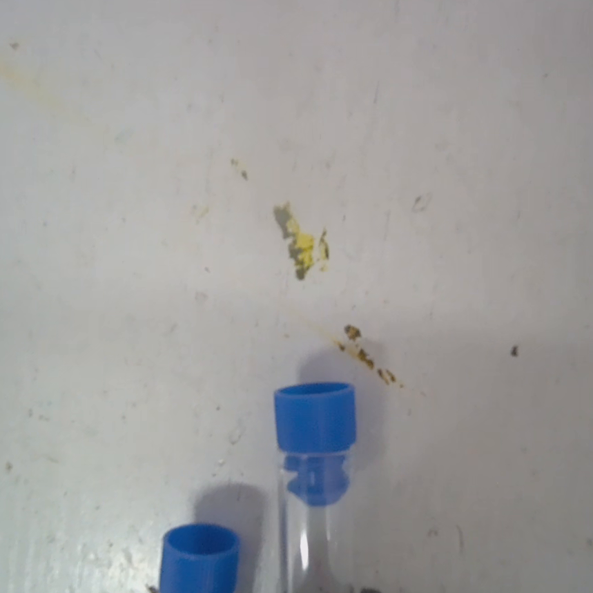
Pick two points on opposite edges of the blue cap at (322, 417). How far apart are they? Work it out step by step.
Actual size ≈ 1.4 cm
Endpoints: (275, 421), (354, 416)
Size in the image = √((354 - 275)² + (421 - 416)²) = 79 px
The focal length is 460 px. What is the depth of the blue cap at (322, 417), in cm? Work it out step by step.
Depth = focal length · actual size / size in the image = 460 · 1.4 / 79 = 8.2 cm
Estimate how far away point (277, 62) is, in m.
0.094
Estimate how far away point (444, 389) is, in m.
0.092
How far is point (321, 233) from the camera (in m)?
0.094
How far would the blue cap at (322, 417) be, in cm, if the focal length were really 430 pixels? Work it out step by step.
Depth = focal length · actual size / size in the image = 430 · 1.4 / 79 = 7.6 cm
